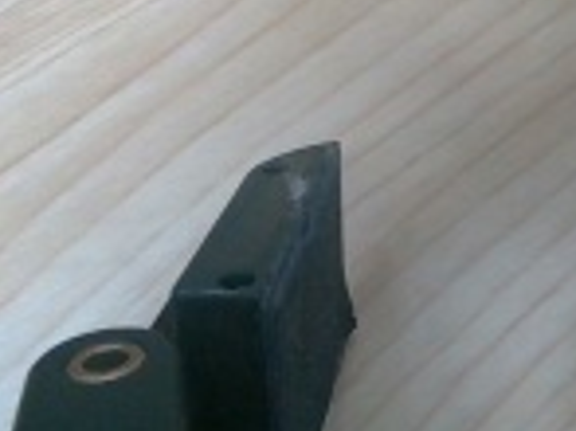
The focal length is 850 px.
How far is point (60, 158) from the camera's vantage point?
0.13 metres

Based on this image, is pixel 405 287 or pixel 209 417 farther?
pixel 405 287

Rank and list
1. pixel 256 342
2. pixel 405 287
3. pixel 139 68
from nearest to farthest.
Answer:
pixel 256 342
pixel 405 287
pixel 139 68

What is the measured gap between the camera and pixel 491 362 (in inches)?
4.21

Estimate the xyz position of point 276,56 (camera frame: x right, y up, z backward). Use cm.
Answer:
(-0.1, 2.4, -13.3)

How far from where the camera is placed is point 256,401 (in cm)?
7.4

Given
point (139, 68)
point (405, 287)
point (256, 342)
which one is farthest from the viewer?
point (139, 68)

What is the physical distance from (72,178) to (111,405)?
6.6 centimetres

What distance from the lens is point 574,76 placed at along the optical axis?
12.4 cm

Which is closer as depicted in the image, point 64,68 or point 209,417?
point 209,417

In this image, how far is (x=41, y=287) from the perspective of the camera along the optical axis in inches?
4.76

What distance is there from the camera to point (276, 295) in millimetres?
73

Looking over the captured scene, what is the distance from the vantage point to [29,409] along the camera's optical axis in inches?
2.64

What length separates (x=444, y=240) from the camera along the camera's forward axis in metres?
0.12

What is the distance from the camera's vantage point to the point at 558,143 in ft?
0.39

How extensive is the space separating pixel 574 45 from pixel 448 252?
0.04 metres

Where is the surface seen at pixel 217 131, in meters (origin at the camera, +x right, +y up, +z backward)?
(-0.010, 0.012, -0.128)

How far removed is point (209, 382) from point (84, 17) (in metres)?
0.08

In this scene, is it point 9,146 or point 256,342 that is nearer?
point 256,342

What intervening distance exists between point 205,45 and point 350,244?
4.1 centimetres

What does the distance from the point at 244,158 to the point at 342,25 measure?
0.090 ft

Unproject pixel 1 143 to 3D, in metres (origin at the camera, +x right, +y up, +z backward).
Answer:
(-0.040, 0.011, -0.132)

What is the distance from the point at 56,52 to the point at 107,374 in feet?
0.26
